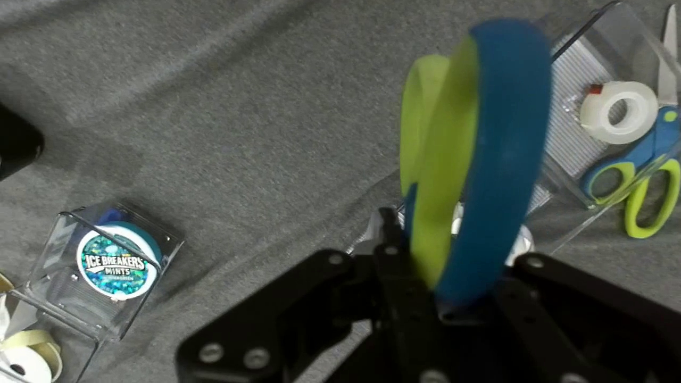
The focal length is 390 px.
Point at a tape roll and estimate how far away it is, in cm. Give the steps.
Position in the image: (620, 133)
Opposite edges: (618, 81), (618, 143)
Apparent size = 143 - 81 = 62 px
Actual size ≈ 5.4 cm
Depth = focal length · actual size / apparent size = 390 · 5.4 / 62 = 34.0 cm
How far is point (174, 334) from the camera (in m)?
0.449
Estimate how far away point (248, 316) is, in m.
0.094
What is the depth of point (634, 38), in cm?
33.6
